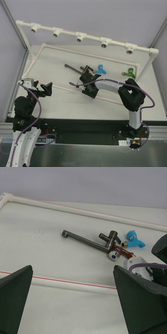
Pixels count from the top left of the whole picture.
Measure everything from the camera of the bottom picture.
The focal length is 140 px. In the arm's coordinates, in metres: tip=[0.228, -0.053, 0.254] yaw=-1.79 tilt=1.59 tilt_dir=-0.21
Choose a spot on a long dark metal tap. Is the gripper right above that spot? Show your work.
Long dark metal tap: pixel (89, 240)
Going straight down, the gripper lands at: (55, 324)
Gap right in the image: about 0.100 m
Gap up in the image: about 0.290 m
Image right, in the arm's axes = (cos(yaw), sin(yaw)) = (cos(-1.79), sin(-1.79)) = (-0.217, -0.976)
Image up, in the arm's axes = (-sin(yaw), cos(yaw)) = (0.976, -0.217)
Move = gap right * image right + gap up * image up = 0.100 * (-0.217, -0.976) + 0.290 * (0.976, -0.217) = (0.261, -0.161) m
New position = tip + move = (0.228, -0.053) + (0.261, -0.161) = (0.489, -0.214) m
Length of the move = sqrt(0.261^2 + (-0.161)^2) = 0.307 m
Lined up (within 0.02 m)? 0.307 >= 0.02, so no
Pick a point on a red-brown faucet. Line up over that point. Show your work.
Red-brown faucet: pixel (120, 251)
Going straight down, the gripper lands at: (55, 324)
Gap right in the image: about 0.218 m
Gap up in the image: about 0.251 m
Image right, in the arm's axes = (cos(yaw), sin(yaw)) = (cos(-1.79), sin(-1.79)) = (-0.217, -0.976)
Image up, in the arm's axes = (-sin(yaw), cos(yaw)) = (0.976, -0.217)
Move = gap right * image right + gap up * image up = 0.218 * (-0.217, -0.976) + 0.251 * (0.976, -0.217) = (0.198, -0.267) m
New position = tip + move = (0.228, -0.053) + (0.198, -0.267) = (0.426, -0.320) m
Length of the move = sqrt(0.198^2 + (-0.267)^2) = 0.332 m
Lined up before moving (within 0.02 m)? 0.332 >= 0.02, so no
